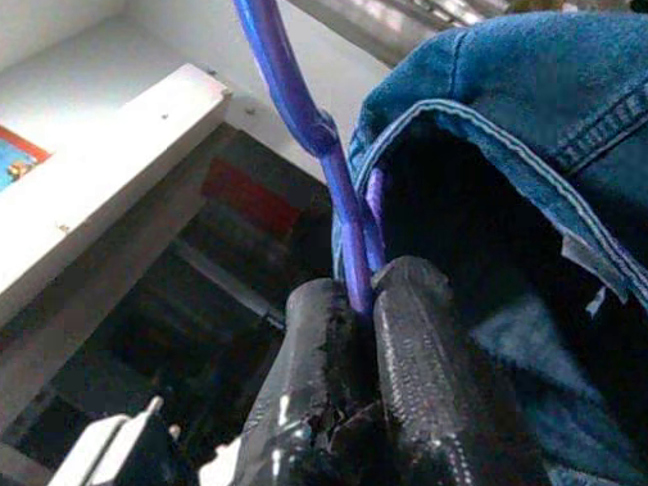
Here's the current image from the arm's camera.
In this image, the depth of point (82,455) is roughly 18.7 cm.
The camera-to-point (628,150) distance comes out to 15.3 cm.
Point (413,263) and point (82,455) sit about 16.0 cm from each other.
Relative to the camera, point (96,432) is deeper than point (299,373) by 12.8 cm.
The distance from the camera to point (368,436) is 6.3 cm.
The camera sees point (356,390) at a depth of 6.7 cm.
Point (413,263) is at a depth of 8.6 cm.
